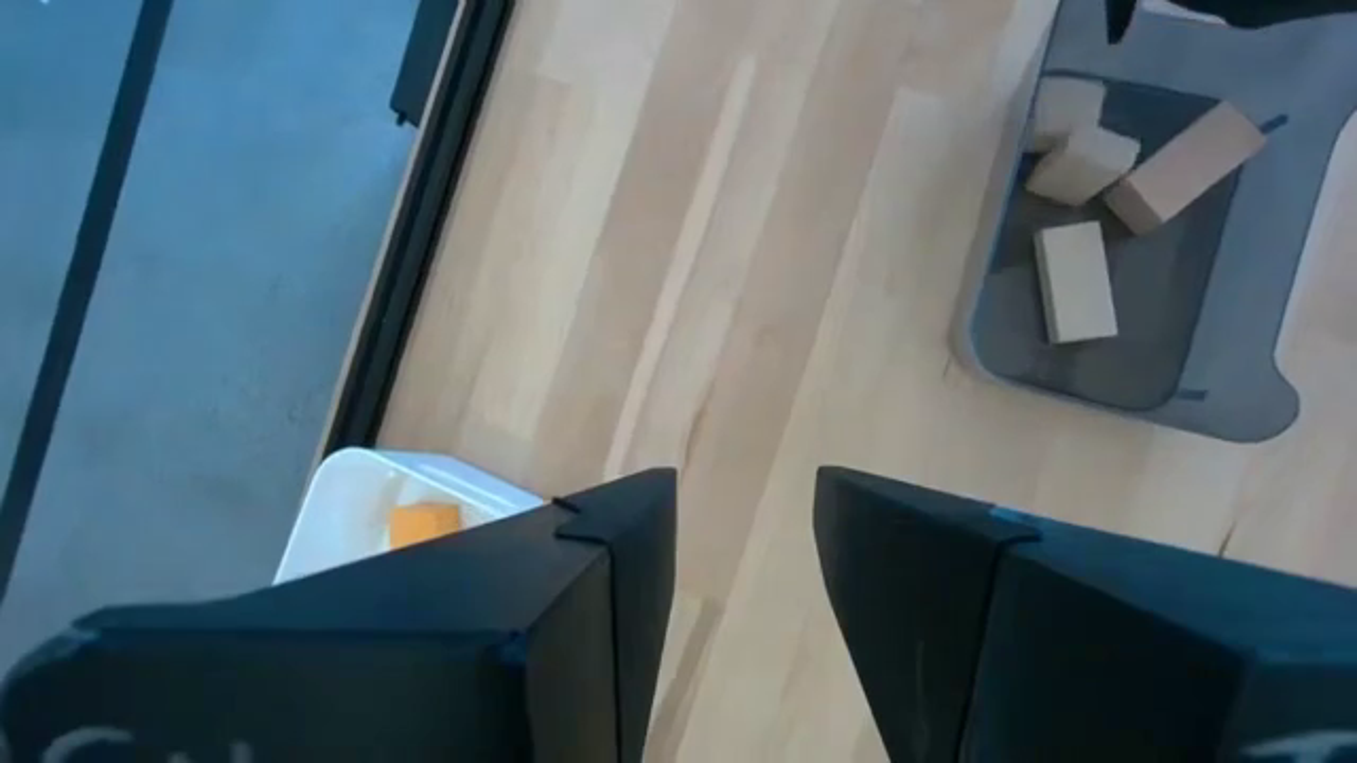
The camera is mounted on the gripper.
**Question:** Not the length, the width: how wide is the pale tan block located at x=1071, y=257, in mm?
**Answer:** 34 millimetres.

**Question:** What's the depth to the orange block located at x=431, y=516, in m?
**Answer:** 0.405 metres.

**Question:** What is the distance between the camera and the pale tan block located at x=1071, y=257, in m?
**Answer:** 0.359 metres.

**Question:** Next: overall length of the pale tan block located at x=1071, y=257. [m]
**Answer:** 0.062 metres.

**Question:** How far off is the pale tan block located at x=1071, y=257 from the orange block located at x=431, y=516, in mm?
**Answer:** 385 millimetres.

